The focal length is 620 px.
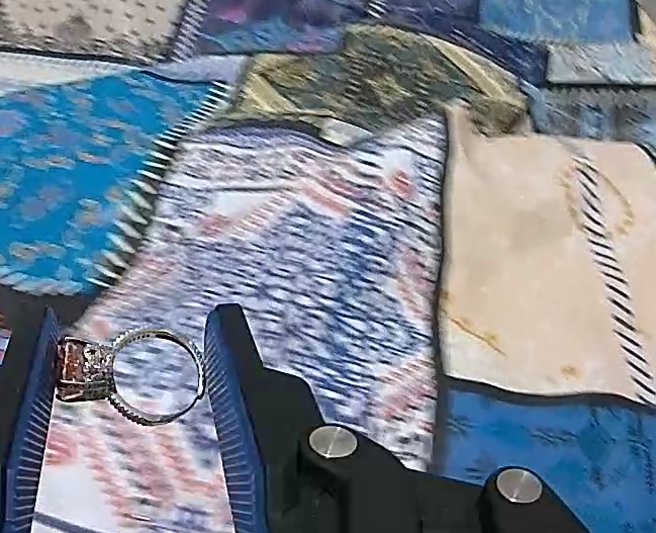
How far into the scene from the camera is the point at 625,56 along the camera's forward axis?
0.587m

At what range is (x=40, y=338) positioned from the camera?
0.099 metres

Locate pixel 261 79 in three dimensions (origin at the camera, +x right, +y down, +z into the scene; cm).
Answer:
(-5.0, -14.9, 48.4)

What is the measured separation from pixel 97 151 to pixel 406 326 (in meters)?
0.231

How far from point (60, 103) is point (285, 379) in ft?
1.306

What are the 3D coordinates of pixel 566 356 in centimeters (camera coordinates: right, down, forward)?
(10.9, 4.2, 26.6)

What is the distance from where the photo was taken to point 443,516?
0.079 meters

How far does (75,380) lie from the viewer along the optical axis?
0.114 metres

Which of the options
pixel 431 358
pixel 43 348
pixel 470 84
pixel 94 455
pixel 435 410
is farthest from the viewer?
pixel 470 84

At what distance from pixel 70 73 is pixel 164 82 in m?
0.154

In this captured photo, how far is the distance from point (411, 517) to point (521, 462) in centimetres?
16.2

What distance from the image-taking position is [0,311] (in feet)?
0.945

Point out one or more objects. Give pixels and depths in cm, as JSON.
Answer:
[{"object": "orange stone", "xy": [84, 369], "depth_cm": 11.5}]

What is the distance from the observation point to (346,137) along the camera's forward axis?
1.292 feet

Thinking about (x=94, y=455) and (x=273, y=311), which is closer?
(x=94, y=455)

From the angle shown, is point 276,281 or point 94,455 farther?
point 276,281

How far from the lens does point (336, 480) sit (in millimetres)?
82

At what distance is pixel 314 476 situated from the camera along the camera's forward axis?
0.083m
